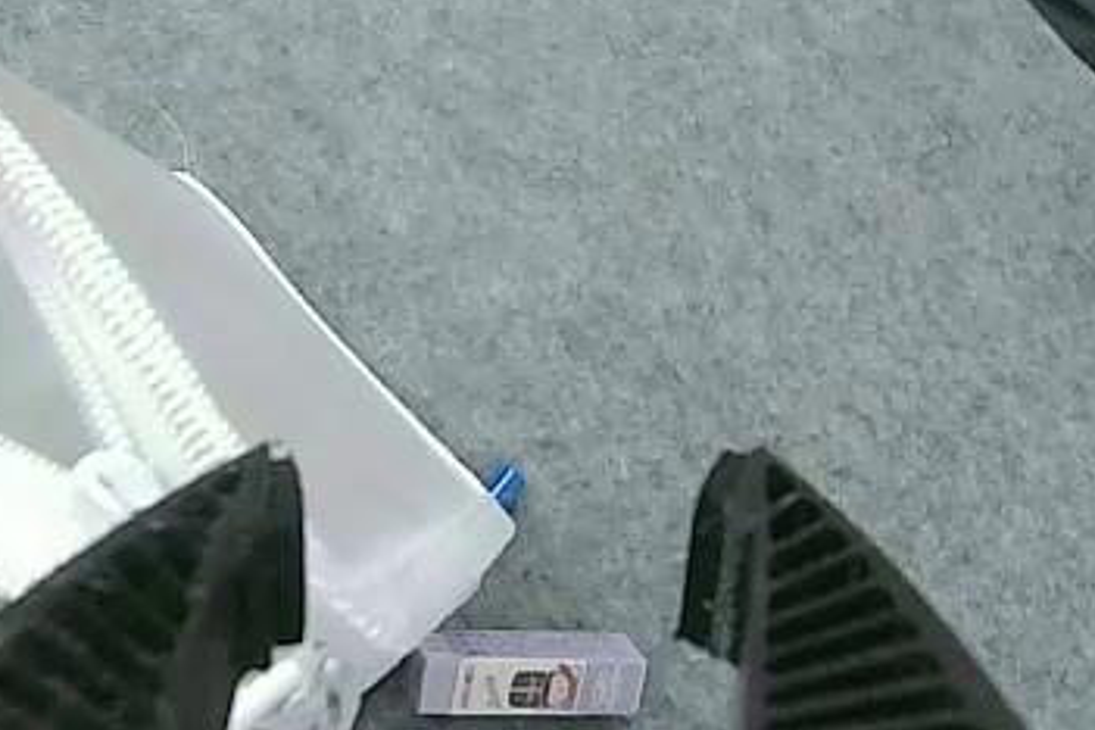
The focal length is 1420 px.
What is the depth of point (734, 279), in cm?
42.7
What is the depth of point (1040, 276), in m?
0.46
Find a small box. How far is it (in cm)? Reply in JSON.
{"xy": [531, 678], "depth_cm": 35.3}
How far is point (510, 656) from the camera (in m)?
0.35
